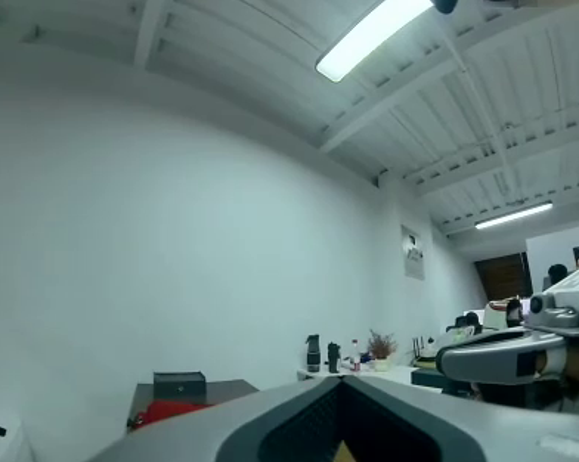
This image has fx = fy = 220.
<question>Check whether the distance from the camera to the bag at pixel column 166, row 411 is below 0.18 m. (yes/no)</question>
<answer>no</answer>
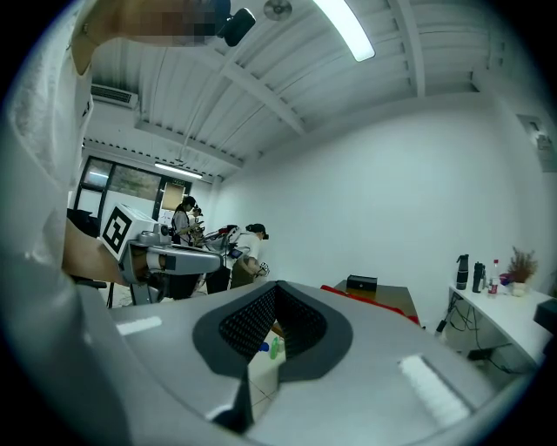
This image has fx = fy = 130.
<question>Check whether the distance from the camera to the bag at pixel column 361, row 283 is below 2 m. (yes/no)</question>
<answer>yes</answer>
